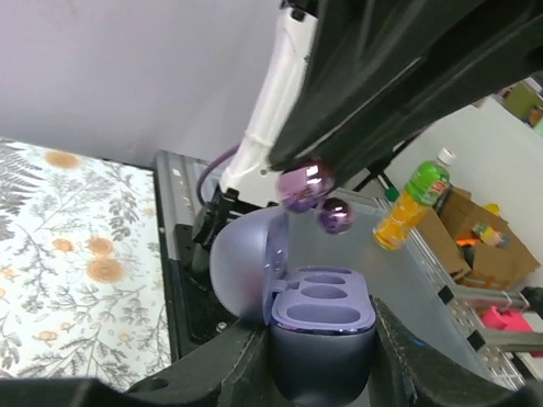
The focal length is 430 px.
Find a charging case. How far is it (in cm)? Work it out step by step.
Pixel: (317, 311)
Edges: (243, 216), (360, 393)
Size in pixels = √((360 - 243)² + (393 - 216)²) = 212 px
Real size ≈ 5.3 cm
Distance from the camera = focal length × real size / size in pixels = 430 × 5.3 / 212 = 10.8 cm
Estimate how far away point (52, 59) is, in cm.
57.2
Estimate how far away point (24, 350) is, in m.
0.384
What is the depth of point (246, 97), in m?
0.711
